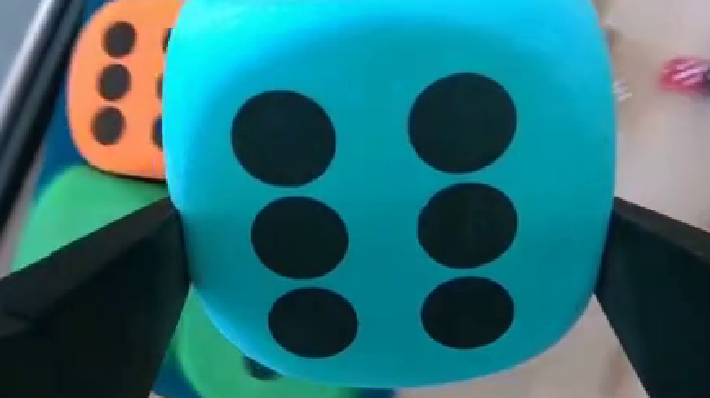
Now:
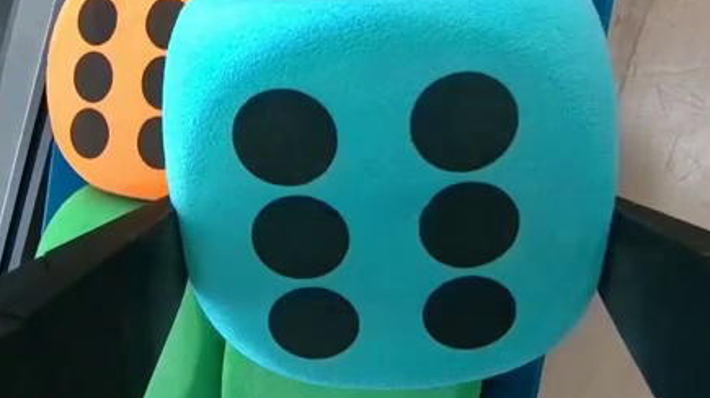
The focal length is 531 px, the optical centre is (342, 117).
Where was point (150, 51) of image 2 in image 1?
[163, 66]
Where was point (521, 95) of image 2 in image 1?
moved
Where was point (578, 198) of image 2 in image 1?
moved
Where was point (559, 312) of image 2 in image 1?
moved
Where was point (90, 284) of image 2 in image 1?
on the gripper
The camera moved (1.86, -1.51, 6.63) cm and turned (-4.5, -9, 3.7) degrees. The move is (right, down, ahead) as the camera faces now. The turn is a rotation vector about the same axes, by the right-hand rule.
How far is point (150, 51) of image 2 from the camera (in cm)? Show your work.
Same point in image 1: (163, 66)
Lens distortion: small
With the camera's turn undone = (163, 66) rotated by (4.5, 9, -3.7) degrees = (247, 35)
Shift in x = 247 - 150 = 97 px
Pixels from centre = 247 - 342 = -95 px
Depth = (focal length * move right - pixels from centre * move ahead) / shift = (531 * 1.86 - (-95) * 6.63) / 97 = (987.66 - (-629.85)) / 97 = 1617.51 / 97 = 16.7 cm
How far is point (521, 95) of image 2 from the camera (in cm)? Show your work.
Same point in image 1: it moved, so can't triangulate
Estimated depth ≈ 8.3 cm
